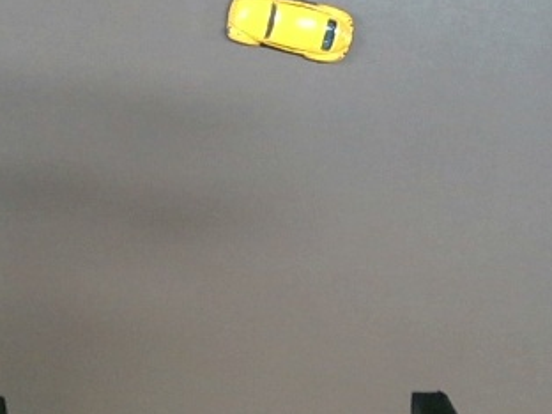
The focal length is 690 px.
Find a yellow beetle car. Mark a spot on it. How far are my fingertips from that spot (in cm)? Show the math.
Where the fingertips would meet: at (212, 404), depth ≈ 16.4 cm
Yellow beetle car: at (298, 27), depth ≈ 54.9 cm
Forward = object depth - fingertip depth = 54.9 - 16.4 = 38.5 cm
Right of the fingertips ≈ 4.3 cm
Down from the fingertips ≈ -16.2 cm
Distance = sqrt(forward^2 + right^2 + down^2) = sqrt(38.5^2 + 4.3^2 + (-16.2)^2) = 42.0 cm
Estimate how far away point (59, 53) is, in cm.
60.1
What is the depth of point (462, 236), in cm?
61.8
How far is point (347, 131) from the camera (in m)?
0.605
